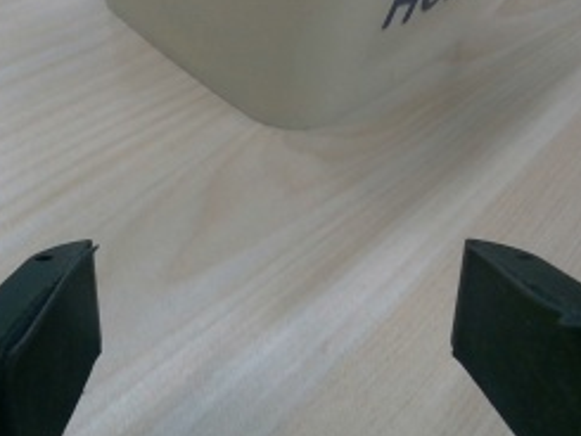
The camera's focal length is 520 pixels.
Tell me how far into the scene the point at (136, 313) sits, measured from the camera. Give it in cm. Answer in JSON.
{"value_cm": 14.6}
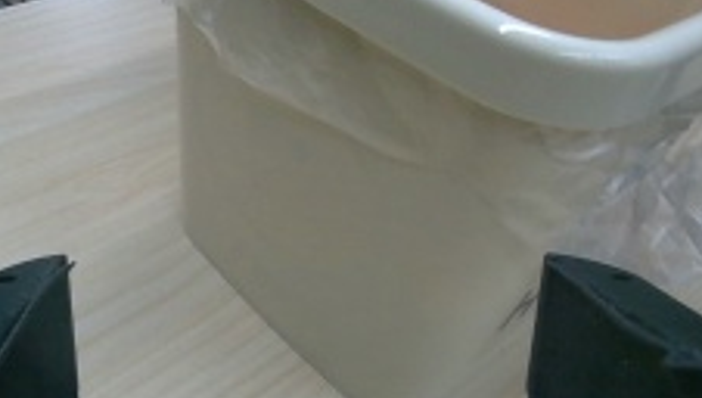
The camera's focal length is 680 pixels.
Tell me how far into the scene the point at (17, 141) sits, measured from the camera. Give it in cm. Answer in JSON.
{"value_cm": 30.9}
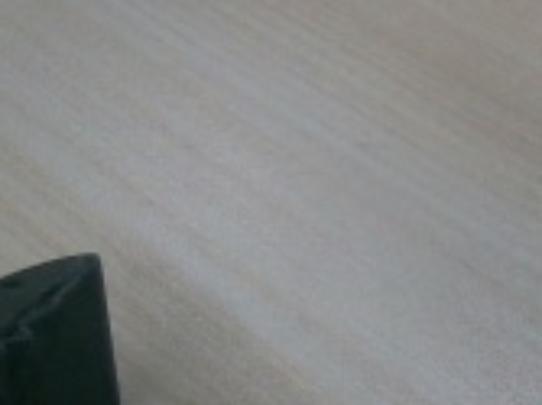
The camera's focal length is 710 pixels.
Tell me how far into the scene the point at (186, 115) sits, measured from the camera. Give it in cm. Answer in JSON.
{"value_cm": 13.2}
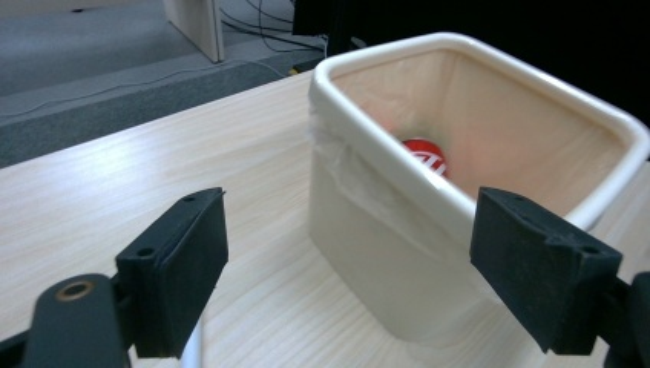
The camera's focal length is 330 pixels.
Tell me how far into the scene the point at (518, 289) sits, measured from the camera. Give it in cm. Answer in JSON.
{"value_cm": 7.7}
